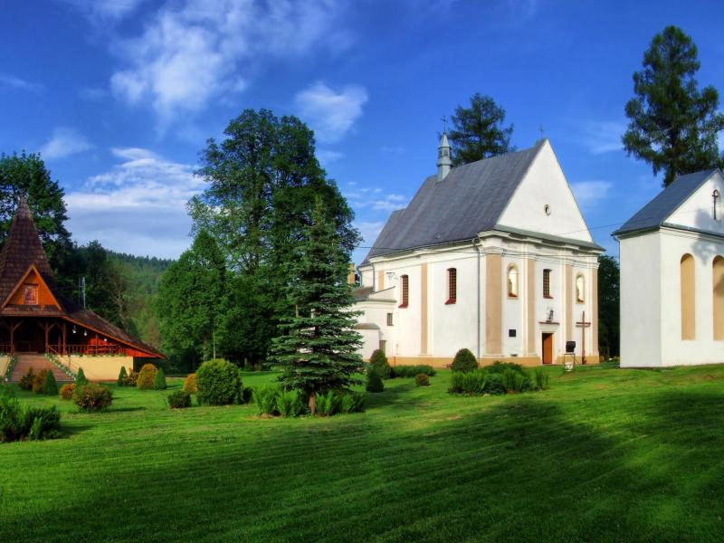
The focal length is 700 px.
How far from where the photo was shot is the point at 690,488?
27.8 feet

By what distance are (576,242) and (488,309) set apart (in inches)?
348

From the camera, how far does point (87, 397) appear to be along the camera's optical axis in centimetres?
1945

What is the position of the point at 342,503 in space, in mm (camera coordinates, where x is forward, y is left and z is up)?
(8258, 231, -2758)

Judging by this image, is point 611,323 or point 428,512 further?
point 611,323

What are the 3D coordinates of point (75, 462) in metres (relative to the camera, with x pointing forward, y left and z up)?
(11.50, 4.74, -3.15)

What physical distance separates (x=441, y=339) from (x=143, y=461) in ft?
107

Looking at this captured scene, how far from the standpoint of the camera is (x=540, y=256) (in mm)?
42875

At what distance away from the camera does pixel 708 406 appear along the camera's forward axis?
49.6 ft

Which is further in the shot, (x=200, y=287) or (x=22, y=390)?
(x=200, y=287)

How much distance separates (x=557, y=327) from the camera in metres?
43.5

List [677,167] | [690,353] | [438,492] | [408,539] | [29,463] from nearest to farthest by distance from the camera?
[408,539] < [438,492] < [29,463] < [690,353] < [677,167]

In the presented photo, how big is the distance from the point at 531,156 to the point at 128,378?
26.6 m

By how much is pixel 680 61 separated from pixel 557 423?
37.5 metres

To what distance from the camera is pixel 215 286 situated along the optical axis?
49.4 metres

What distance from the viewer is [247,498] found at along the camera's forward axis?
28.5ft

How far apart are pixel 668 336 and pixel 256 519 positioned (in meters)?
20.8

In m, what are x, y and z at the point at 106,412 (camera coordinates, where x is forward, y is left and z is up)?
(19.88, 7.31, -4.02)

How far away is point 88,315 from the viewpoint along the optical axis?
4259cm

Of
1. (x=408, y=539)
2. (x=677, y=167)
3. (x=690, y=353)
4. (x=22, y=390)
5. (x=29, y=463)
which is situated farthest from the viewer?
(x=677, y=167)

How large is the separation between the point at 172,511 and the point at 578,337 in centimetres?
4006

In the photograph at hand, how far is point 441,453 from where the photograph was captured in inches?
446

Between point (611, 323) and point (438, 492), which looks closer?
point (438, 492)
